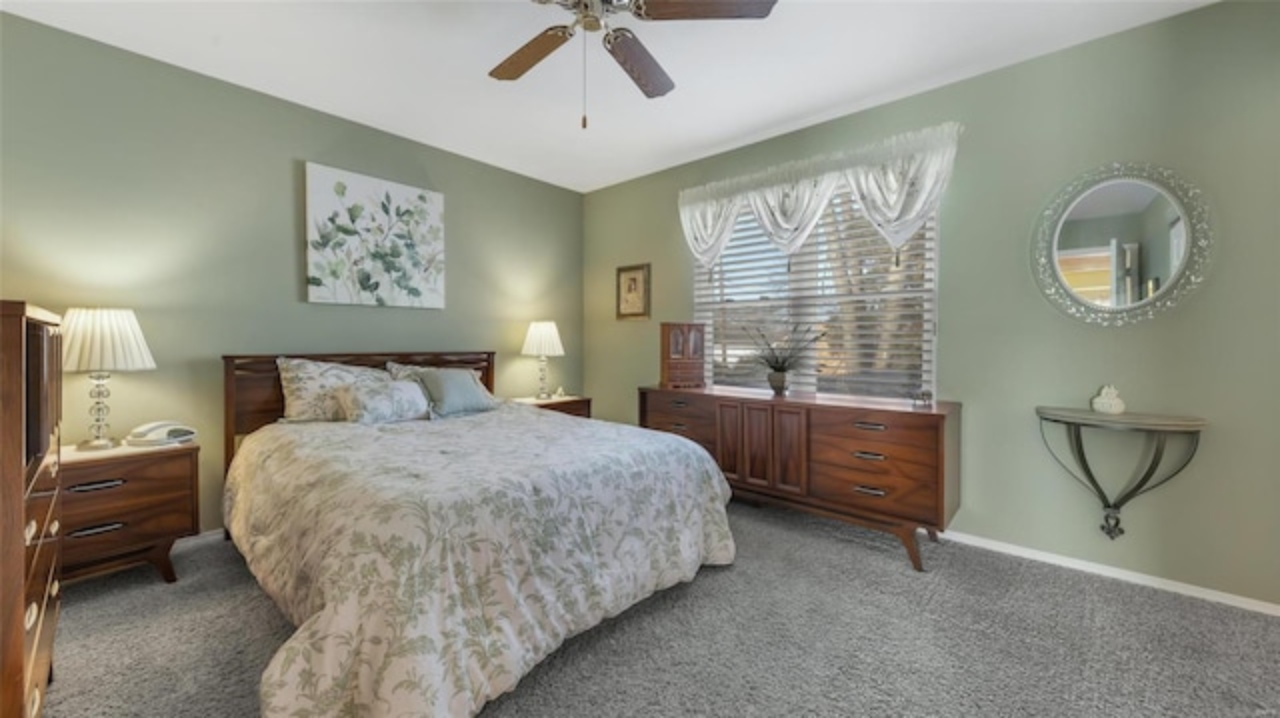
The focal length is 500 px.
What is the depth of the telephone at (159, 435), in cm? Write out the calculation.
Edge pixels: (122, 440), (197, 432)
Actual size across the view ≈ 37.1 cm
Size in the image = √((197 − 122)² + (440 − 432)²) = 75 px
Depth = focal length × actual size ÷ size in the image = 500 × 37.1 ÷ 75 = 247.3 cm
